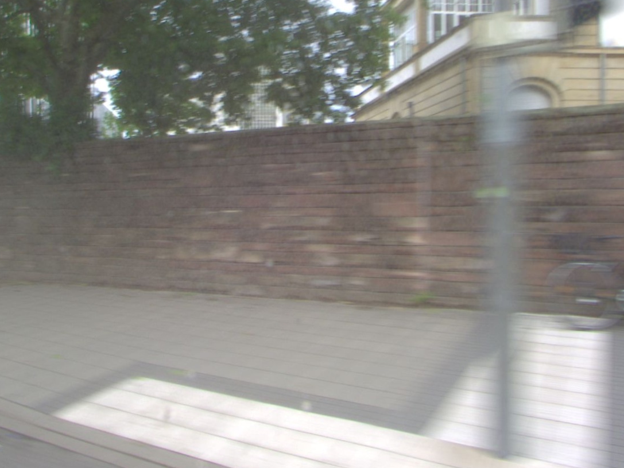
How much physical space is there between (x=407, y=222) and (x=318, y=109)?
715cm

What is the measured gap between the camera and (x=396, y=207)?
23.9 feet

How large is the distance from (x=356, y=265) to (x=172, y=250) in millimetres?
2878

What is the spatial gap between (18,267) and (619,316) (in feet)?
29.6

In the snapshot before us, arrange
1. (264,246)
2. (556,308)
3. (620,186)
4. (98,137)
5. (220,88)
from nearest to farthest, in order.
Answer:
(556,308)
(620,186)
(264,246)
(98,137)
(220,88)

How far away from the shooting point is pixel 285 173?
305 inches

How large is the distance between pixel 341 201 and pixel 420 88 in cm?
1709

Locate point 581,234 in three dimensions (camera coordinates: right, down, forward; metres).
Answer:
(2.96, 0.00, 6.63)

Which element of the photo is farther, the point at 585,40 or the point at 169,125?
the point at 169,125

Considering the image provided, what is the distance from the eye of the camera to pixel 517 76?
3.30 m

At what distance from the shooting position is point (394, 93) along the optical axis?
25.9 metres

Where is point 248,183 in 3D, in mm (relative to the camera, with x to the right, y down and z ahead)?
(-921, -693, 7965)

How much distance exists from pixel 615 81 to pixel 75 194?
18017mm

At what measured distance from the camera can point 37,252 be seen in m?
9.43

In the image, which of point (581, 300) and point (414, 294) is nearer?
point (581, 300)

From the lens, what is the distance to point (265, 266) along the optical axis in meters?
7.91

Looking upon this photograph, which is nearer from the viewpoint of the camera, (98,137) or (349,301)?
(349,301)

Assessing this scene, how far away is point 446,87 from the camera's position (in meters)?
20.9

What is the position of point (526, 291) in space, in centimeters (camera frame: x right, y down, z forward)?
(120, 31, 335)

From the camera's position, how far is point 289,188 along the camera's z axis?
7.73 metres

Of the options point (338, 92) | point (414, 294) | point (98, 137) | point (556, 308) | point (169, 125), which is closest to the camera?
point (556, 308)

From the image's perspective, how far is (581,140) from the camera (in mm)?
6571

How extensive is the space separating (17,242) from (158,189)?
3.20 metres
